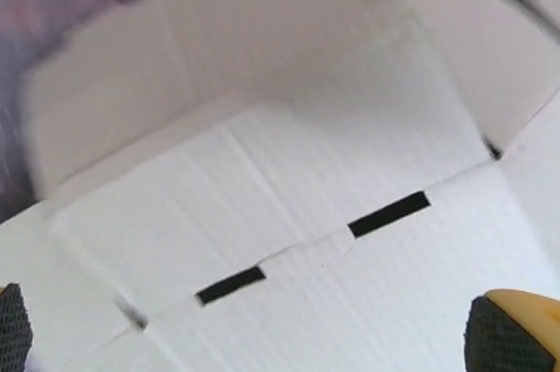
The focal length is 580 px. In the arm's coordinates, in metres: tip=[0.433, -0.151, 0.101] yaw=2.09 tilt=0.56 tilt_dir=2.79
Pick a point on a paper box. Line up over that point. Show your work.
Paper box: pixel (294, 157)
Spot straight below the gripper: (160, 228)
Offset right in the image ≈ 0.025 m
Offset up in the image ≈ 0.018 m
Image right, in the arm's axes = (cos(yaw), sin(yaw)) = (cos(2.09), sin(2.09)) = (-0.496, 0.868)
Image up, in the arm's axes = (-sin(yaw), cos(yaw)) = (-0.868, -0.496)
Move = offset right × image right + offset up × image up = 0.025 × (-0.496, 0.868) + 0.018 × (-0.868, -0.496) = (-0.028, 0.013) m
Goal = tip + move = (0.433, -0.151) + (-0.028, 0.013) = (0.405, -0.138) m
Distance to move = √((-0.028)² + 0.013²) = 0.031 m
Already lined up (within 0.02 m)? 0.031 ≥ 0.02, so no
